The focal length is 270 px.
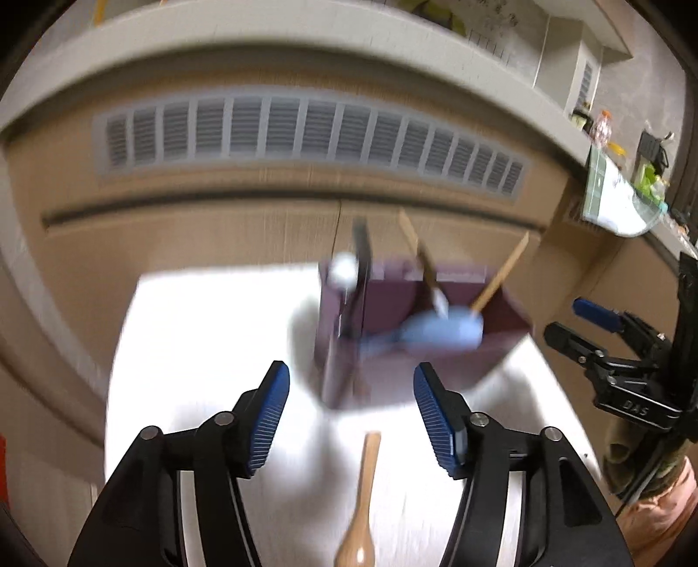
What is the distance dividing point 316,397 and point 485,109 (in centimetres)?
38.5

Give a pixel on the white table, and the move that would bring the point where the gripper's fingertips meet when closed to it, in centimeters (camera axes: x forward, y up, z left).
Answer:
(196, 348), offset (10.9, -2.0, 15.5)

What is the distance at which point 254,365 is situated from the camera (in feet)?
0.801

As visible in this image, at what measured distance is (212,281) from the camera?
30.8 centimetres

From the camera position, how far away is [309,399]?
0.231m

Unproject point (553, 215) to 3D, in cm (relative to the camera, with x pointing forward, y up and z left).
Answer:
(40.8, 15.9, -41.0)

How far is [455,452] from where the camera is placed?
0.217 feet

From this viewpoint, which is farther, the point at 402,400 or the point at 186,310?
the point at 186,310

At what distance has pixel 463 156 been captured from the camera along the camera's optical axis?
29.0cm

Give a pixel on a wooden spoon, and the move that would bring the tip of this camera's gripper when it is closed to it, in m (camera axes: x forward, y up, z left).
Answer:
(364, 492), offset (0.044, -0.126, -0.013)

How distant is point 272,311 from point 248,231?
10.0cm

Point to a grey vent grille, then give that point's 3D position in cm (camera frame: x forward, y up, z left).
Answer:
(305, 131), at (23.1, 16.4, 4.4)

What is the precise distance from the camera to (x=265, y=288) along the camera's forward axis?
0.319 meters

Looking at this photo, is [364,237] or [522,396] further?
[522,396]

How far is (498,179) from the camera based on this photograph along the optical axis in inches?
12.81

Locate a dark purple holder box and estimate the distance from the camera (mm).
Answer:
(384, 305), 229 mm

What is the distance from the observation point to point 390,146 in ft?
0.869

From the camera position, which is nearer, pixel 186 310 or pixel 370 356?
pixel 370 356

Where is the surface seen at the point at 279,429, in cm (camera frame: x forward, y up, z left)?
(20.4, -11.5, 6.0)

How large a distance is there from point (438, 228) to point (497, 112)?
0.194 meters

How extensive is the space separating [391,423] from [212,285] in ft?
0.843
